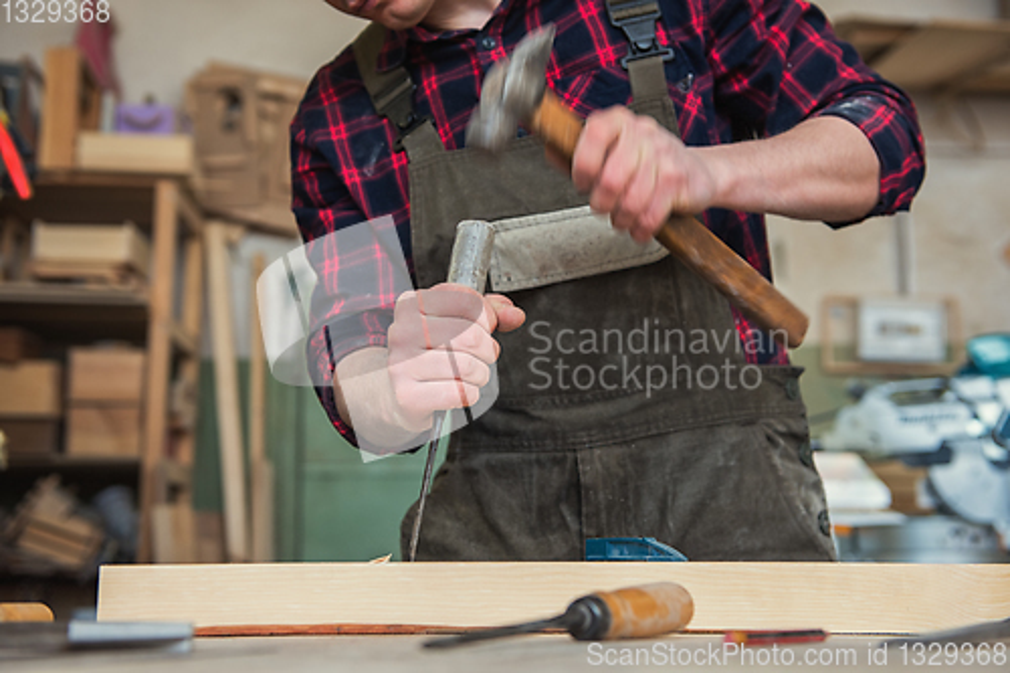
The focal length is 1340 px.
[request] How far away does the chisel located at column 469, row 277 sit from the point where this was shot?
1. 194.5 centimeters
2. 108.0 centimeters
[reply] 2
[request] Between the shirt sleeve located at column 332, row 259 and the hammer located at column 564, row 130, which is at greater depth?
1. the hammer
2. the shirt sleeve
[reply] 2
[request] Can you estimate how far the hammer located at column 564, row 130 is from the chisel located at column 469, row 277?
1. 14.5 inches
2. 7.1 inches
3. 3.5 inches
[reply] 2
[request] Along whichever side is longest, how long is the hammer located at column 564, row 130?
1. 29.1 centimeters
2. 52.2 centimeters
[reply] 1
